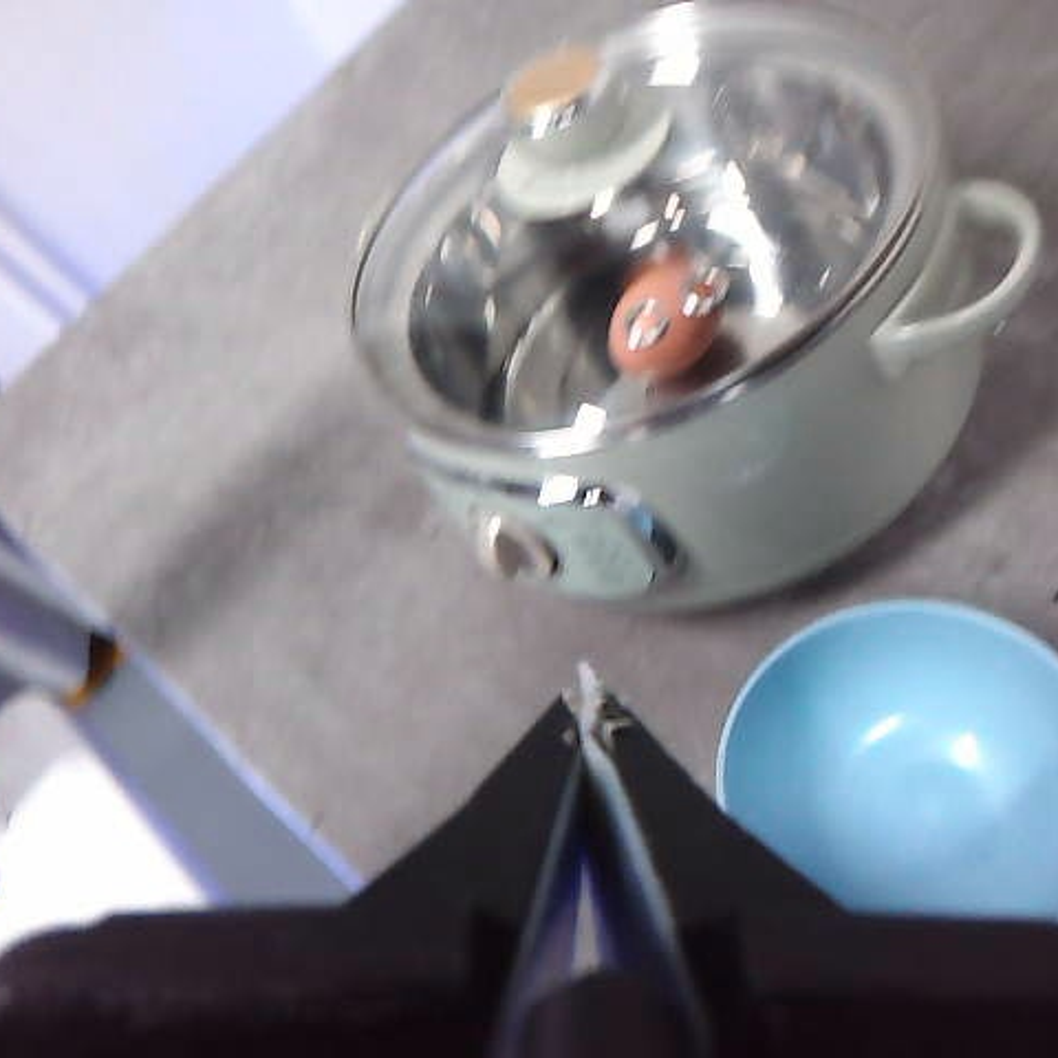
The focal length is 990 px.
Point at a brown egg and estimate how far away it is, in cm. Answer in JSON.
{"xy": [671, 303], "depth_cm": 32.8}
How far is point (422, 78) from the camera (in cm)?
83.4
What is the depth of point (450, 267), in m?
0.452
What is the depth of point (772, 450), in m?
0.338
